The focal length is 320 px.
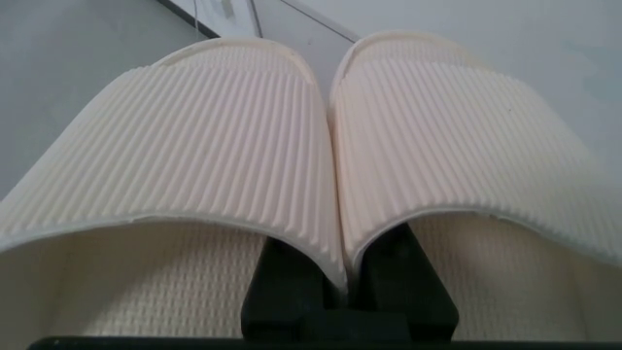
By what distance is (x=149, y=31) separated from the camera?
1.53 m

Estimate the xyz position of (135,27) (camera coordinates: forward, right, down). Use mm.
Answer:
(1547, -844, -711)

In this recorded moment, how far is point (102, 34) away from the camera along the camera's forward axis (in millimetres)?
1544

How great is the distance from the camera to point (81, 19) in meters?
1.57

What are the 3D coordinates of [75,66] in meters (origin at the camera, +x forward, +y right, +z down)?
(1.481, -1.089, -0.500)

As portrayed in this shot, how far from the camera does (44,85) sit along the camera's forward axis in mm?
1420

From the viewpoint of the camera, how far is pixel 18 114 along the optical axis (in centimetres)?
135.2

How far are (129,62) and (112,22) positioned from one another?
278 mm

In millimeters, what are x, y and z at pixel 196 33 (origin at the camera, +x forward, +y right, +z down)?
(1483, -523, -653)

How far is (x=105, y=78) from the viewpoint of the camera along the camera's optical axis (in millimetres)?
1457

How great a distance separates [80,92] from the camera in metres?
1.44

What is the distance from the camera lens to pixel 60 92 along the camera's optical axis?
4.674 ft

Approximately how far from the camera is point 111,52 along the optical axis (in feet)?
4.94
